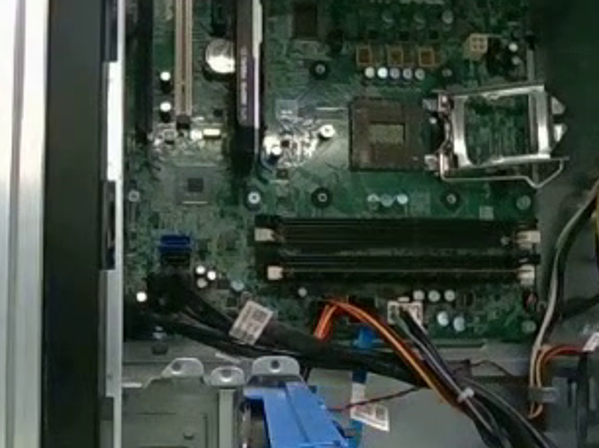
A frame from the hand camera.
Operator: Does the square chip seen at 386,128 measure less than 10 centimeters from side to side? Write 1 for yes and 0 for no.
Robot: 1
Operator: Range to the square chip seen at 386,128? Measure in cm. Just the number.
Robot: 44.7
